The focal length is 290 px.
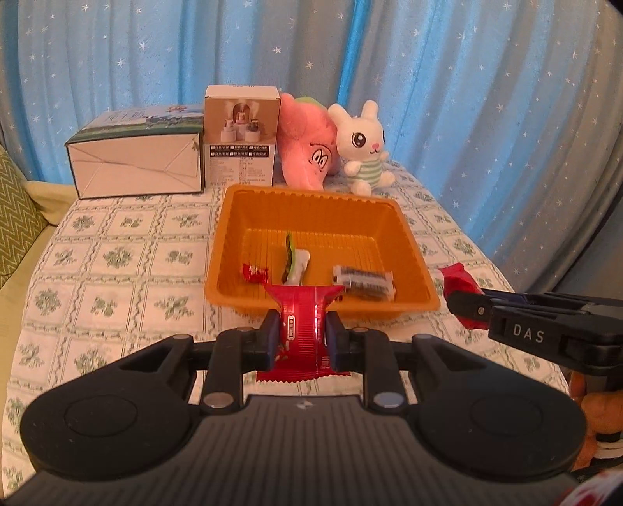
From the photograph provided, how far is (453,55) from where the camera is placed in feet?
1.979

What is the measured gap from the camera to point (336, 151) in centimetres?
57.4

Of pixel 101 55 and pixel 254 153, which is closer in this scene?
pixel 254 153

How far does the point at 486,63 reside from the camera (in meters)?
0.595

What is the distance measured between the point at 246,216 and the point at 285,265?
103mm

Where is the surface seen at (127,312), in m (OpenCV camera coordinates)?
(-0.227, 0.086, 0.317)

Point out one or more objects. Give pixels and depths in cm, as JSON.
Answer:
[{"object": "orange tray", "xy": [421, 269], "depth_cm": 36.5}]

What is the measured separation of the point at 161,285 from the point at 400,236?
352 mm

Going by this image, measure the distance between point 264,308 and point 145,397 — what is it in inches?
9.28

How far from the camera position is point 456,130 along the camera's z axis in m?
0.756

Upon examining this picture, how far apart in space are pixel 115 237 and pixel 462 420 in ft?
1.636

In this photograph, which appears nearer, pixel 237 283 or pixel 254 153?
pixel 237 283

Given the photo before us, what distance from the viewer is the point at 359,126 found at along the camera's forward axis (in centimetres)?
52.1

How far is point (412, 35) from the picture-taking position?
0.540 metres

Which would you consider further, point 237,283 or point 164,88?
point 164,88

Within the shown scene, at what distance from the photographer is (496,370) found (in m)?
0.063

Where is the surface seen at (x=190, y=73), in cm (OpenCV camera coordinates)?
(-33.4, -50.6, 69.8)

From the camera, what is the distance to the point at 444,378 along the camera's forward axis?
0.064 m
